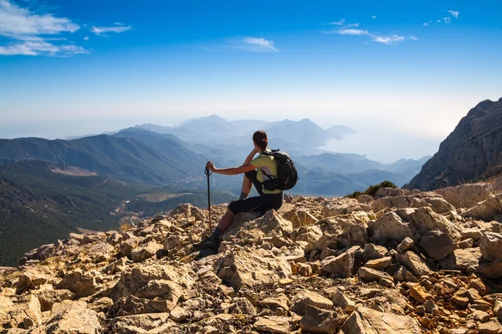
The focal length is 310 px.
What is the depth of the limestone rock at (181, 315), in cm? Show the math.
Edge pixels: (169, 314), (190, 314)
True span ≈ 29.8 cm
Span in pixels = 190 - 169 = 21 px
Depth = focal length · true span / span in pixels = 310 · 29.8 / 21 = 439.9 cm
